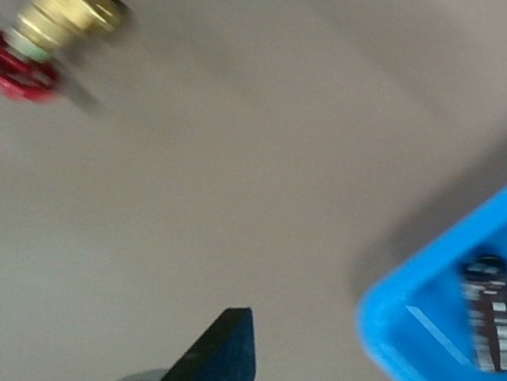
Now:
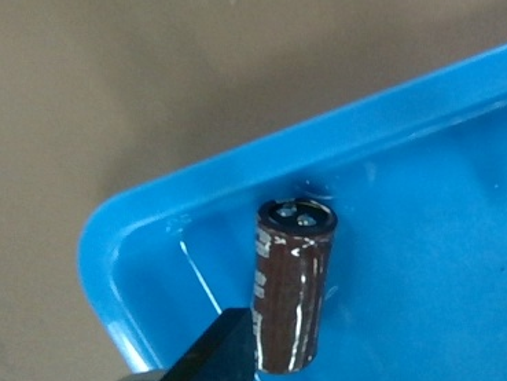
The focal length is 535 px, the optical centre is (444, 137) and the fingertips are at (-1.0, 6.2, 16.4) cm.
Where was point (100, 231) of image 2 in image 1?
[366, 311]
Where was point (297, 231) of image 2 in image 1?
[490, 278]
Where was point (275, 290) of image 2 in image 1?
[488, 319]
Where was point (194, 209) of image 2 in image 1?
[418, 283]
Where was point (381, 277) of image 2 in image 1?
out of view
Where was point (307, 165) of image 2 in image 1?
[481, 237]
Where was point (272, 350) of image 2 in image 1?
[497, 358]
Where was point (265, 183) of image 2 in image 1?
[457, 256]
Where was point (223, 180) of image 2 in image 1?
[432, 261]
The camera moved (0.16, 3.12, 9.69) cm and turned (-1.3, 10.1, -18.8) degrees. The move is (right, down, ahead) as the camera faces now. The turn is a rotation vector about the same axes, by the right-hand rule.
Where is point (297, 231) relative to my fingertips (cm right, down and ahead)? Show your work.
Same point in image 1: (490, 278)
Lens distortion: small
With the camera's turn undone = (490, 278) rotated by (1.3, -10.1, 18.8) degrees = (351, 258)
Parallax in x = 351 − 297 = 54 px
Pixels from centre = 351 − 444 = -93 px
Depth = (focal length × move right − pixels from centre × move ahead) / parallax = (535 × 0.16 − (-93) × 9.69) / 54 = (85.6 − (-901.17)) / 54 = 986.77 / 54 = 18.3 cm
Right of the camera = (x − centre x) × depth / focal length = (297 − 444) × 18.3 / 535 = -5.0 cm
Down from the camera = (y − centre y) × depth / focal length = (231 − 137) × 18.3 / 535 = 3.2 cm
Offset = (right, down, depth) − fingertips = (-5.0, 3.2, 18.3) − (-1.0, 6.2, 16.4) = (-4.0, -3.0, 1.9) cm
Would closing now pinch that exact spot? no
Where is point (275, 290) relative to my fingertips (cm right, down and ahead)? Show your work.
Same point in image 1: (488, 319)
Lens distortion: small
With the camera's turn undone = (488, 319) rotated by (1.3, -10.1, 18.8) degrees = (336, 297)
Parallax in x = 336 − 275 = 61 px
Pixels from centre = 336 − 444 = -108 px
Depth = (focal length × move right − pixels from centre × move ahead) / parallax = (535 × 0.16 − (-108) × 9.69) / 61 = (85.6 − (-1046.52)) / 61 = 1132.12 / 61 = 18.6 cm
Right of the camera = (x − centre x) × depth / focal length = (275 − 444) × 18.6 / 535 = -5.9 cm
Down from the camera = (y − centre y) × depth / focal length = (290 − 137) × 18.6 / 535 = 5.3 cm
Offset = (right, down, depth) − fingertips = (-5.9, 5.3, 18.6) − (-1.0, 6.2, 16.4) = (-4.9, -0.9, 2.2) cm
Would closing now pinch that exact spot? no
